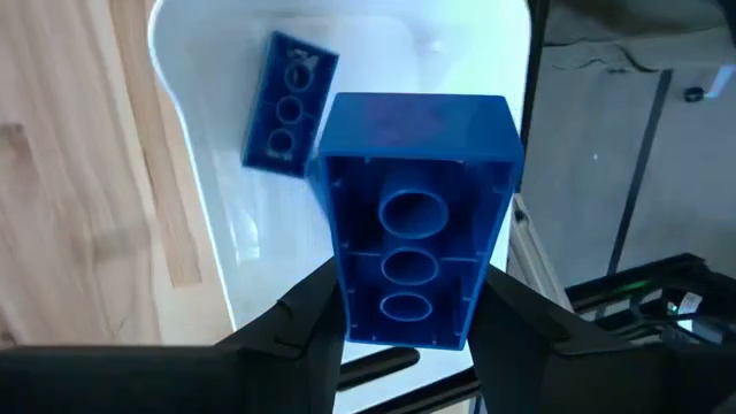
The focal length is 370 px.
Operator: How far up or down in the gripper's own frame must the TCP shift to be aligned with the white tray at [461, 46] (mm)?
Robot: It's 70mm up in the gripper's frame.
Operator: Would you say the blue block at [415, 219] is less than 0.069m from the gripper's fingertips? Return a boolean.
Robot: True
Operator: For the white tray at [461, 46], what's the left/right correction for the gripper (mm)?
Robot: My estimate is 38mm to the right.
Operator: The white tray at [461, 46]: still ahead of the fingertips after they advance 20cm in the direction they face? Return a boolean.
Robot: False
